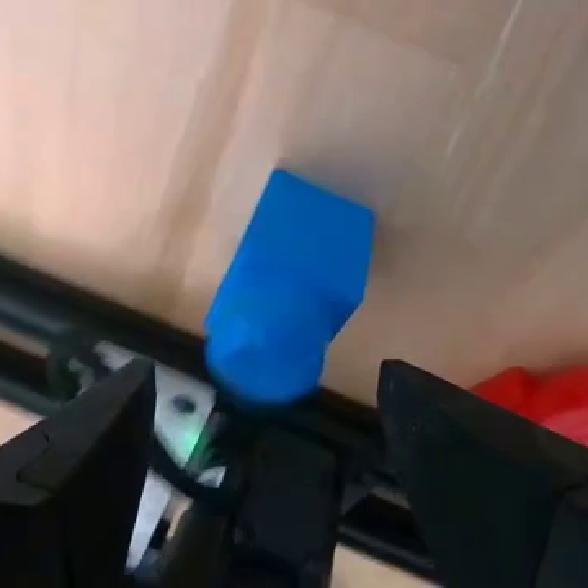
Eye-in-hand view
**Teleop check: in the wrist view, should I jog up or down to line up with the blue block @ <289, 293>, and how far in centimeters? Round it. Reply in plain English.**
A correction of 2 cm up.

